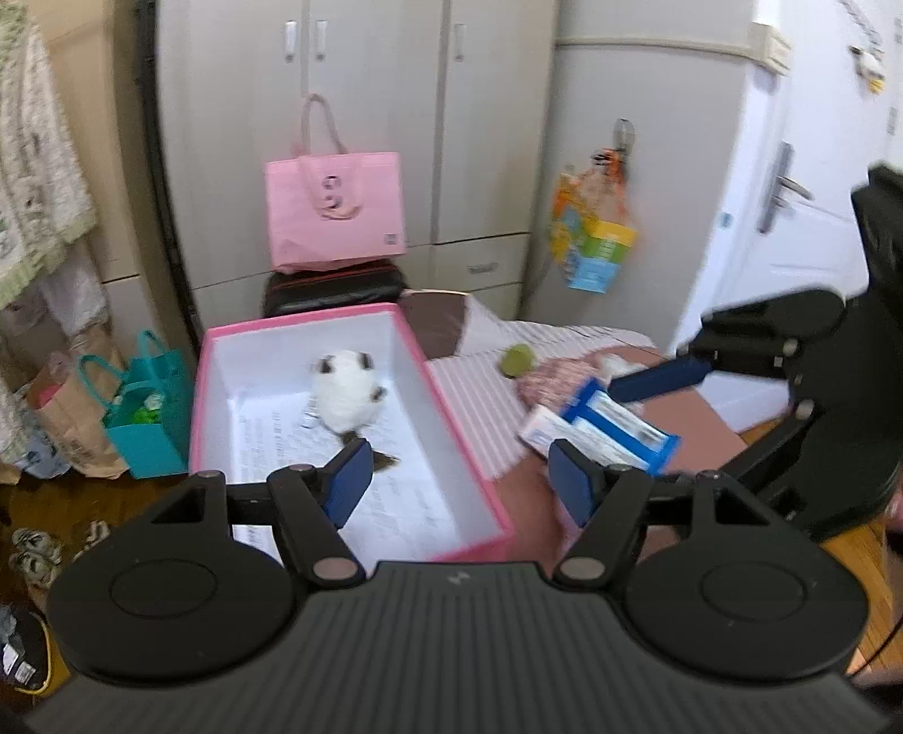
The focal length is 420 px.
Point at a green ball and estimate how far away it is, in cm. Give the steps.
Position in the image: (517, 359)
Edge pixels: (499, 371), (533, 350)
Size in the image = sqrt((533 - 499)**2 + (371 - 350)**2) = 40 px
Physical size ~ 5.0 cm
Depth = focal length * physical size / size in the image = 420 * 5.0 / 40 = 52.5 cm
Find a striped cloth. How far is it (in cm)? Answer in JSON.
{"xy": [469, 390], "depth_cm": 50.0}
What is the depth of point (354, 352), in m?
0.418
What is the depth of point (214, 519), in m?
0.067
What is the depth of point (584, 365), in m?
0.467
